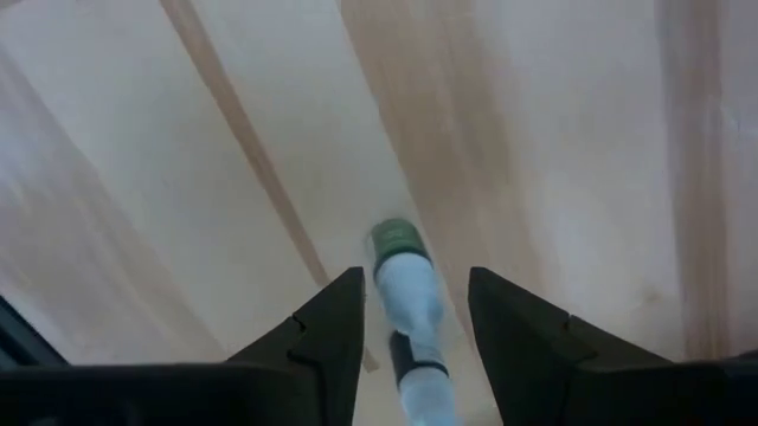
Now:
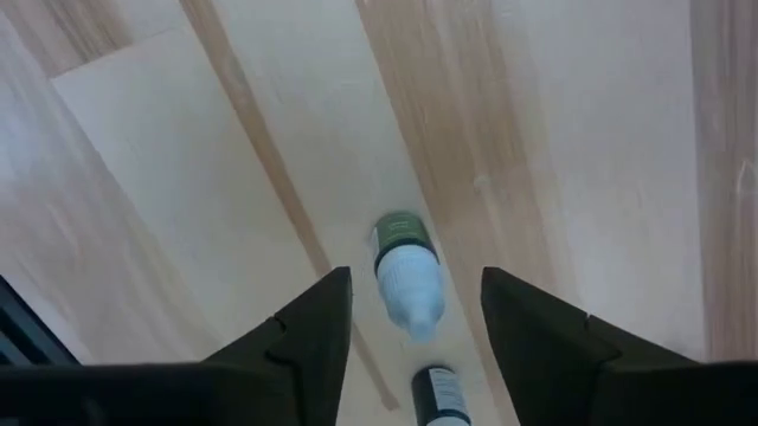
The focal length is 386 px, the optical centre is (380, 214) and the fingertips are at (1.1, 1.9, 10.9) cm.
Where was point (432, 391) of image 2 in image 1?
[412, 355]
